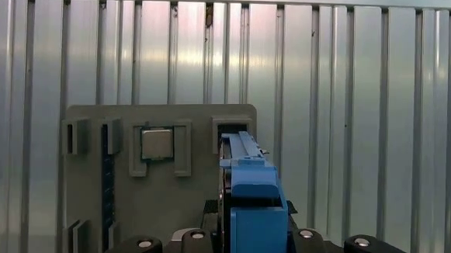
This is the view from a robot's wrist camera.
The depth of the square chip @ [157, 143] is 32.6 cm.
Edge to edge, the square chip @ [157, 143] spans 3.2 cm.
As for the tray @ [175, 208] and the disk @ [251, 208], the farther away is the tray.
